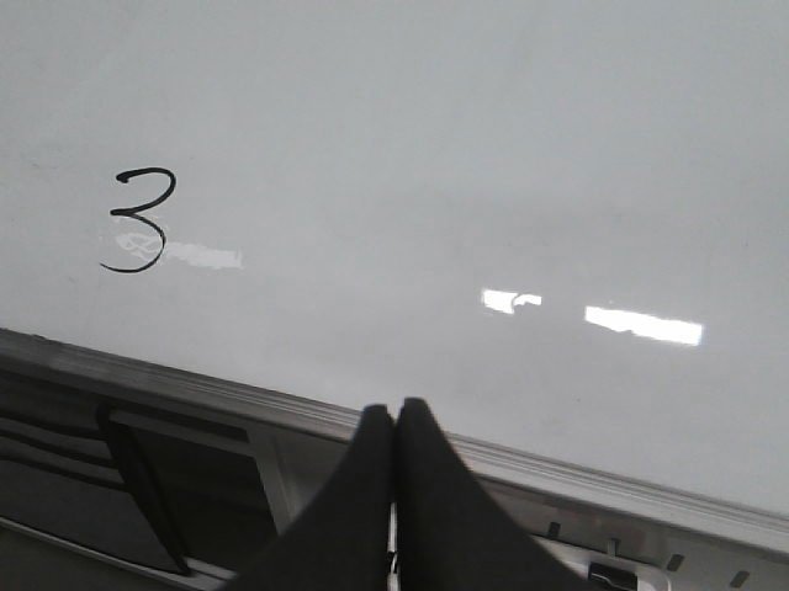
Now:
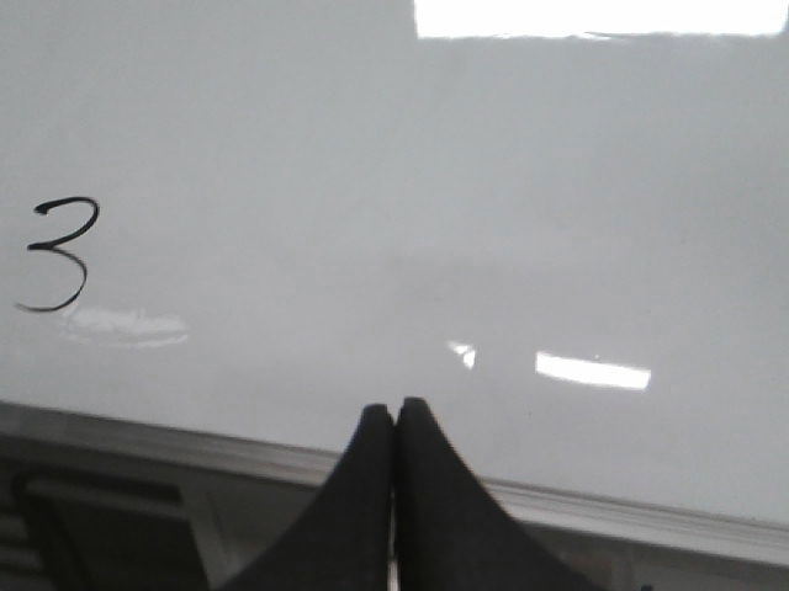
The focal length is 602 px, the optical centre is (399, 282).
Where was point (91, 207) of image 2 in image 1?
[168, 178]
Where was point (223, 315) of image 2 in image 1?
[288, 286]
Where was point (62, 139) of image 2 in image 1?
[139, 110]
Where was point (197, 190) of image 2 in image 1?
[265, 165]
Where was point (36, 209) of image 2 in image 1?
[117, 178]
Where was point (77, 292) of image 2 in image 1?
[156, 256]
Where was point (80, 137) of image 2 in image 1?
[157, 108]
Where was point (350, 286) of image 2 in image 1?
[407, 266]
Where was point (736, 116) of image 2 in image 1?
out of view
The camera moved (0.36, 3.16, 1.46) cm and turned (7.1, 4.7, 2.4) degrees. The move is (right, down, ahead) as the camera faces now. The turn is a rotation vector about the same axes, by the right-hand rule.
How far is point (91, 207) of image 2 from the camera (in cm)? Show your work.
In image 1: (168, 178)
Lens distortion: small
Without the rotation = (168, 178) rotated by (-7.1, -4.7, -2.4) degrees = (110, 262)
Parallax in y = 262 − 207 = 55 px
Pixels from centre = 262 − 282 = -20 px
Depth = (focal length × move down − pixels from centre × move ahead) ÷ parallax = (602 × 3.16 − (-20) × 1.46) ÷ 55 = (1902.32 − (-29.2)) ÷ 55 = 1931.52 ÷ 55 = 35.1 cm
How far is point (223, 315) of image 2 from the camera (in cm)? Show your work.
In image 1: (288, 286)
Lens distortion: small
Without the rotation = (288, 286) rotated by (-7.1, -4.7, -2.4) degrees = (237, 368)
Parallax in y = 368 − 315 = 53 px
Pixels from centre = 368 − 282 = 86 px
Depth = (focal length × move down − pixels from centre × move ahead) ÷ parallax = (602 × 3.16 − 86 × 1.46) ÷ 53 = (1902.32 − 125.56) ÷ 53 = 1776.76 ÷ 53 = 33.5 cm
